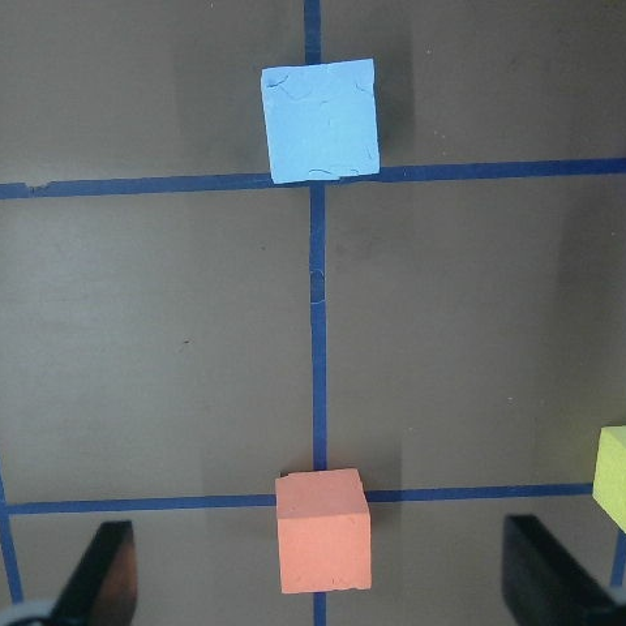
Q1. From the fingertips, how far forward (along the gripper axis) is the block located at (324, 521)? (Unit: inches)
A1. ~8.9 inches.

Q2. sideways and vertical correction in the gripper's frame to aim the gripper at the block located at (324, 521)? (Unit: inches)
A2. Right: 0.9 inches, down: 4.1 inches.

